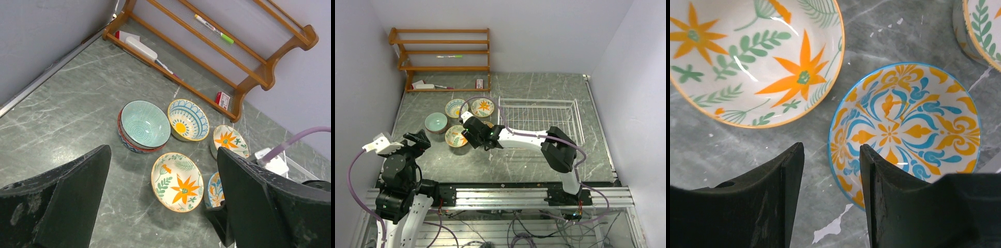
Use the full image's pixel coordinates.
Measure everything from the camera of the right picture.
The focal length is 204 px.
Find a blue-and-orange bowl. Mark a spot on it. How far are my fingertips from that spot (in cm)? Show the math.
Where the fingertips would meet: at (835, 145), depth: about 14.9 cm
Blue-and-orange bowl: at (918, 124), depth: about 19.5 cm
Forward = object depth - fingertip depth = 19.5 - 14.9 = 4.6 cm
Right of the fingertips: about 7.9 cm
Down from the fingertips: about -1.5 cm
Total distance = sqrt(forward^2 + right^2 + down^2) = sqrt(4.6^2 + 7.9^2 + (-1.5)^2) = 9.3 cm
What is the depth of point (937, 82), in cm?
15.6
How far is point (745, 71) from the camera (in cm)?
17.6
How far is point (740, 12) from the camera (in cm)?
16.4
